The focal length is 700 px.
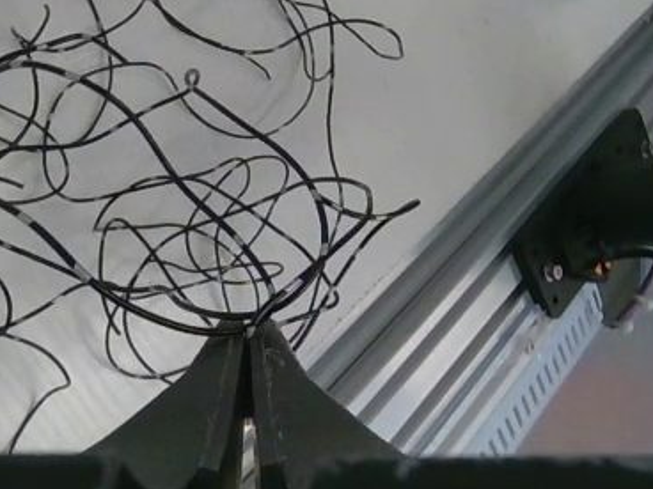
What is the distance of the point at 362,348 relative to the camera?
391 mm

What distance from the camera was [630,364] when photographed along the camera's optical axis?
0.59m

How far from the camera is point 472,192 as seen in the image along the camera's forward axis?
45.8cm

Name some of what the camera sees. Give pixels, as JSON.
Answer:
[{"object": "cables", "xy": [197, 197]}]

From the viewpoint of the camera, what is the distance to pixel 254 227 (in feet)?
1.12

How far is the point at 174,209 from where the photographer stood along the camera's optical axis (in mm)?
311

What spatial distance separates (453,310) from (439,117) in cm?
12.0

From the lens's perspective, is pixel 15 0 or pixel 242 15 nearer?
pixel 15 0

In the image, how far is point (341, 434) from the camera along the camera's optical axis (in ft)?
0.27

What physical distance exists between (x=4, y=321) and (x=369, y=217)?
0.682 ft

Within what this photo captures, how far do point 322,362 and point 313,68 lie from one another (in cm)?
15.7

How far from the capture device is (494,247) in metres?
0.47

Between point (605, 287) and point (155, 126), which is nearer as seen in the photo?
point (155, 126)

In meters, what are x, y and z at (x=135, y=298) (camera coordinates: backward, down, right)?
(-0.297, 0.024, -0.086)

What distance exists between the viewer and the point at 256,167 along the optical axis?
0.34m

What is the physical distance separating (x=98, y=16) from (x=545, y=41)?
34.6 centimetres

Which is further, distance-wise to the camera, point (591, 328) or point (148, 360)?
point (591, 328)

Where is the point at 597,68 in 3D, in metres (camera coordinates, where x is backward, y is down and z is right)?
(-0.571, -0.139, 0.210)
